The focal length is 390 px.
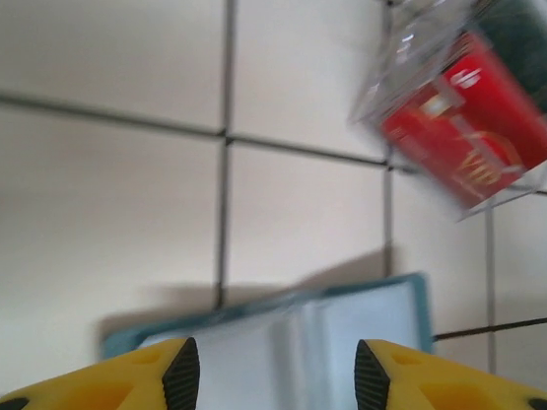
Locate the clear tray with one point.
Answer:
(392, 84)

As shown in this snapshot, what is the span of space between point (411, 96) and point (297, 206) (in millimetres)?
80

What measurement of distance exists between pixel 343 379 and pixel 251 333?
52mm

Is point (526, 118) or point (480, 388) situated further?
point (526, 118)

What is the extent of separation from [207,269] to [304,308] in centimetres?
5.0

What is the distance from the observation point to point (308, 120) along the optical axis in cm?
19.7

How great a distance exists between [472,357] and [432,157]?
13.6cm

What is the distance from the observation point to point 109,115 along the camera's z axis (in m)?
0.15

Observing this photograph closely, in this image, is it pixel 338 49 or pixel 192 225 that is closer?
pixel 192 225

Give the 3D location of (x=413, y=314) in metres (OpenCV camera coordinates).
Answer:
(0.074, 0.058, 0.205)

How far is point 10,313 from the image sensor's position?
12.7cm

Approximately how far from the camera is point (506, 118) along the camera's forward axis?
20.0 centimetres

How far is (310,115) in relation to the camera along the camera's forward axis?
0.20m

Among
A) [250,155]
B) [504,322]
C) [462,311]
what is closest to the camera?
[250,155]

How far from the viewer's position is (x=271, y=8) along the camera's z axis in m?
0.19

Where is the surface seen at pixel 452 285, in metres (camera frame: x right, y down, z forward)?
(0.114, 0.051, 0.245)

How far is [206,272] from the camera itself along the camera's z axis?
163 millimetres

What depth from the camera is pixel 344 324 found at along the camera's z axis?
0.607 ft
